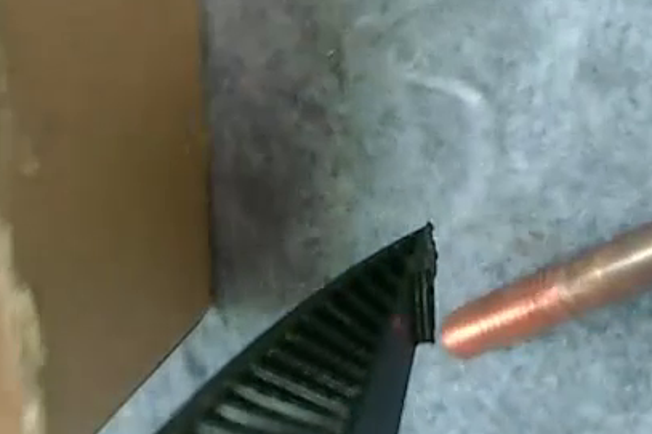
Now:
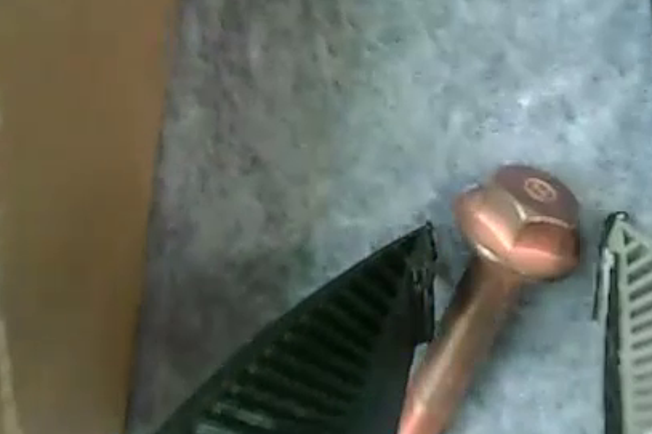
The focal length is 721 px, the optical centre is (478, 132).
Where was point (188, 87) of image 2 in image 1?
out of view
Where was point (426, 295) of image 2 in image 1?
on the gripper
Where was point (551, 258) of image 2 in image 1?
moved
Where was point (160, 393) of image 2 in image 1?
[240, 240]
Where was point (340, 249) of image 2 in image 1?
[374, 62]
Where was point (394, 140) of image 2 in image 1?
out of view
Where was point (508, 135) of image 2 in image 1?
out of view
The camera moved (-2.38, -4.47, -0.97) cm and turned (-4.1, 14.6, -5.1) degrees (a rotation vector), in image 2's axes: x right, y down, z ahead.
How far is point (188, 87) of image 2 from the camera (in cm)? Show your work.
Same point in image 1: out of view, so can't triangulate
Estimated depth ≈ 11.8 cm
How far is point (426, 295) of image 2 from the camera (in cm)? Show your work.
Same point in image 1: it moves with the camera, so can't triangulate
Estimated depth ≈ 12.1 cm
